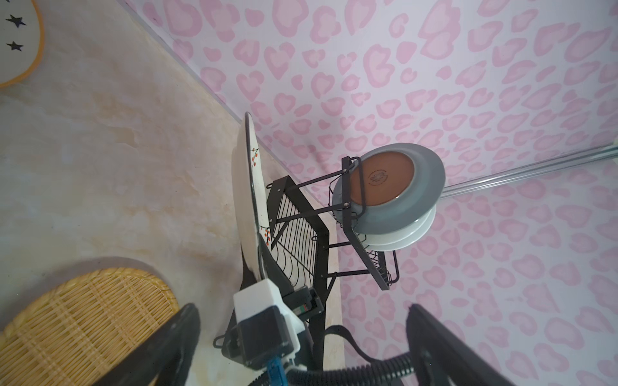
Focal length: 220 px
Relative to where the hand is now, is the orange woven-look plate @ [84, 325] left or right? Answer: Left
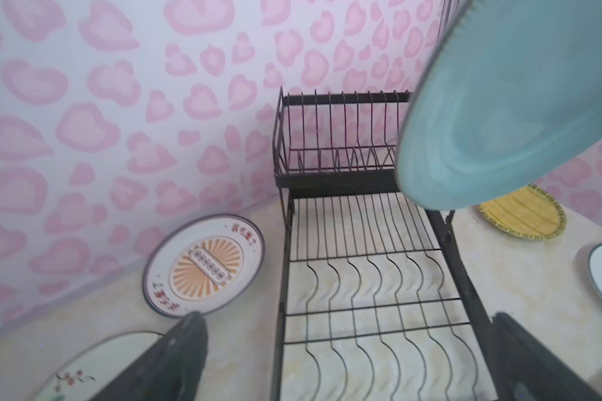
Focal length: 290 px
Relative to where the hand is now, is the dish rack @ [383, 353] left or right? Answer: Right
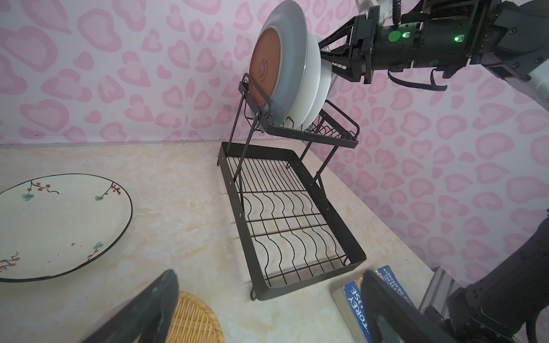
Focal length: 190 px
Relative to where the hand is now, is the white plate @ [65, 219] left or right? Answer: Left
